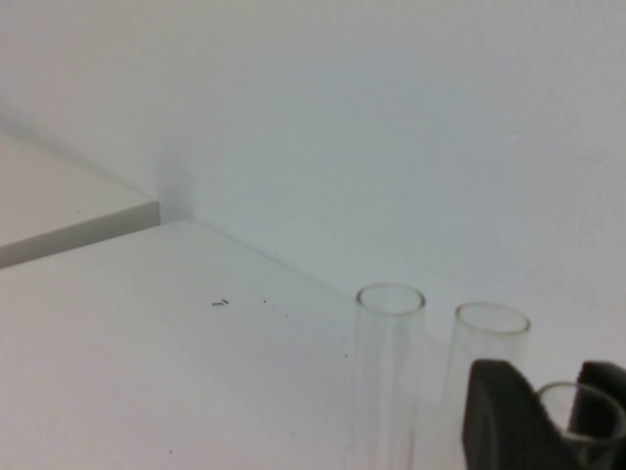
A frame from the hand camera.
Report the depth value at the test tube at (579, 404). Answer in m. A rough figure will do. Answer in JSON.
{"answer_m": 0.11}
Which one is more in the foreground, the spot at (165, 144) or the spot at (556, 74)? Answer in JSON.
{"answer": "spot at (556, 74)"}
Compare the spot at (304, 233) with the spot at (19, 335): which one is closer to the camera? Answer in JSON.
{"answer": "spot at (19, 335)"}
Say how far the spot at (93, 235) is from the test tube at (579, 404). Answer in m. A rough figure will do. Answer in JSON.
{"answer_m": 0.50}
